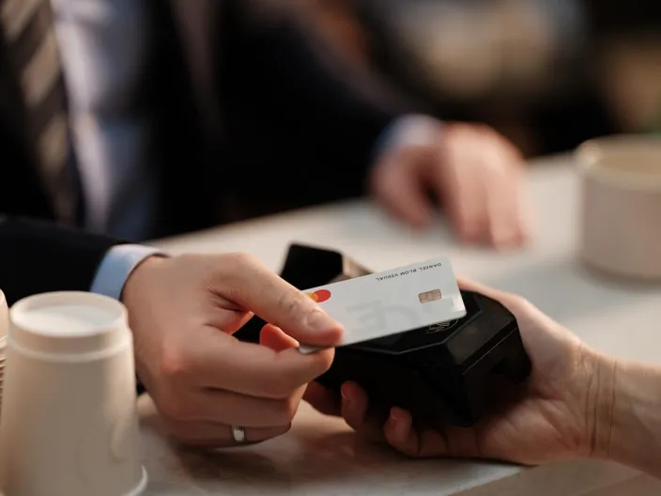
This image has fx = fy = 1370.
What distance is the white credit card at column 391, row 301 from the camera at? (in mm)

Approximately 681 mm.

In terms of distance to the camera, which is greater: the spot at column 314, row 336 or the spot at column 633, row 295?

That would be the spot at column 633, row 295.

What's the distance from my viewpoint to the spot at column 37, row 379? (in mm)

Close to 628 mm.

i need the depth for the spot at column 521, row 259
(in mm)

It's 1000 mm away.

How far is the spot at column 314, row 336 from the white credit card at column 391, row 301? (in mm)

That's roughly 45 mm.

